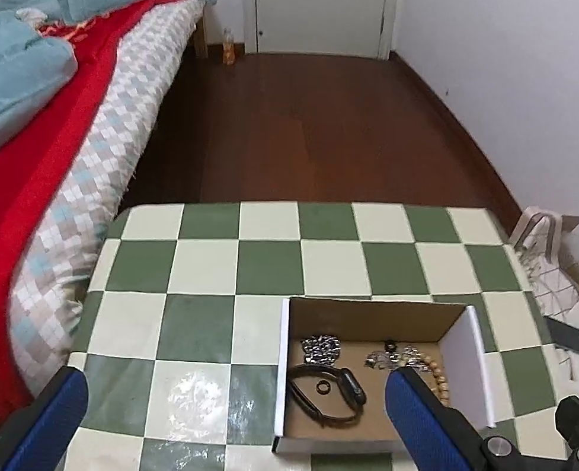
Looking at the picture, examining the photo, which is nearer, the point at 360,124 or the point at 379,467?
the point at 379,467

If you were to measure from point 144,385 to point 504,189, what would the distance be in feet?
4.406

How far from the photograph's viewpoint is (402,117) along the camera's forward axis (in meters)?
1.606

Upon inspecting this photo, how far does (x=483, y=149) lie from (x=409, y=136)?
33.1 centimetres

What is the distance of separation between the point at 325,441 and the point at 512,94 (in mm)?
1343

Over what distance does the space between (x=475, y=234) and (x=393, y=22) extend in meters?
2.046

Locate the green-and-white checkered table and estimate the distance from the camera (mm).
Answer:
[208, 335], 345 mm

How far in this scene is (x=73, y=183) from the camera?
46.9cm

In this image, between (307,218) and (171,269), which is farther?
(307,218)

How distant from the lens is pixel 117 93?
674mm

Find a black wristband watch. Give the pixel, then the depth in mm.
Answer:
[352,388], 287 mm

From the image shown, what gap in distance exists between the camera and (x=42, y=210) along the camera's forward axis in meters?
0.406

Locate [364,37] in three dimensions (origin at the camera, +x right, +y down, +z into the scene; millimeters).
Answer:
(513, -1255, 2046)

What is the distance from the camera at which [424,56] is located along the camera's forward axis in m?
1.718

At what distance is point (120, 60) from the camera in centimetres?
78.2

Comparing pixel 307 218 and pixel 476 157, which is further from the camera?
pixel 476 157

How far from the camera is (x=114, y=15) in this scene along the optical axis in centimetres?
118.1

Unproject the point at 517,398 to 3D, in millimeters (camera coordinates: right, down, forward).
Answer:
(258, 167, 312)

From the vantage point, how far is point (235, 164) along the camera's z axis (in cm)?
126.0

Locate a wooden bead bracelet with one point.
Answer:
[440,379]

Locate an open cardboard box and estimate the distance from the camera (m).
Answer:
(374, 320), 0.324 m
